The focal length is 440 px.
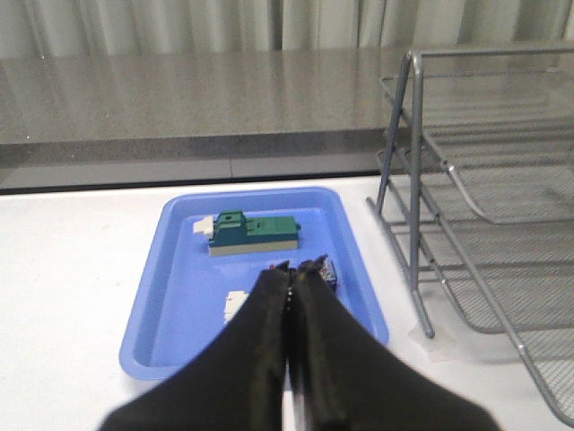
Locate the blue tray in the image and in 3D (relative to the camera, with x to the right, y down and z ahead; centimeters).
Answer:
[170,296], at (-13.9, 12.0, 52.6)

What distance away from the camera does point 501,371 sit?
0.429 meters

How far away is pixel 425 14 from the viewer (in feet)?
4.108

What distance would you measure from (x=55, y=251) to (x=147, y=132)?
233 mm

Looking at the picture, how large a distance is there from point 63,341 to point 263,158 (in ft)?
1.305

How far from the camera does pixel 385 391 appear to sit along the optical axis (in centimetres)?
6.4

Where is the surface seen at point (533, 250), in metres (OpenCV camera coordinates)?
(0.309, 0.070, 0.559)

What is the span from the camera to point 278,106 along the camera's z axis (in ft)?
2.716

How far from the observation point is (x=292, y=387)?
104 millimetres

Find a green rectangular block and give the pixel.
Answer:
(254, 234)

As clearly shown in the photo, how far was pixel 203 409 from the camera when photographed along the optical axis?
6.0 cm

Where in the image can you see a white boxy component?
(234,306)

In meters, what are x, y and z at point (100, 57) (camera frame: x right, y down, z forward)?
(-0.513, -0.376, 1.212)

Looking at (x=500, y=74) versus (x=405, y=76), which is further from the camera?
(x=500, y=74)

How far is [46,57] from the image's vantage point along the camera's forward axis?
1.220m

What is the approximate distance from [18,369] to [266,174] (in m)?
0.446

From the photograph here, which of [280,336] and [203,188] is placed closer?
[280,336]

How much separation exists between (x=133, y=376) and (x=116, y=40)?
1048mm

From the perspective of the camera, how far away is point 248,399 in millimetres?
63

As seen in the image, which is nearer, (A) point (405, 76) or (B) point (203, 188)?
(A) point (405, 76)
